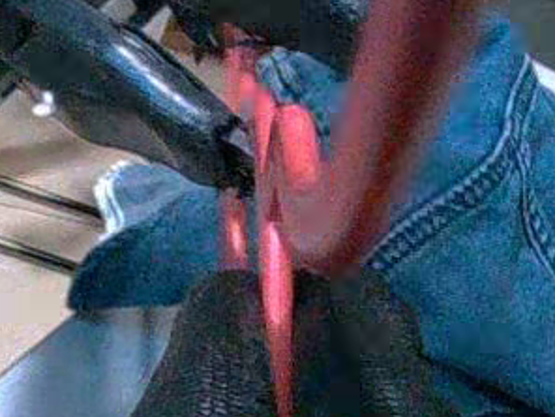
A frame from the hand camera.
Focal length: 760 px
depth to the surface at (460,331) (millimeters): 236
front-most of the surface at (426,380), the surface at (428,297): surface at (426,380)
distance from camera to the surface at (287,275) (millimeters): 84
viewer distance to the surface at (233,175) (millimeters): 126
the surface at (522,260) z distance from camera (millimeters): 242
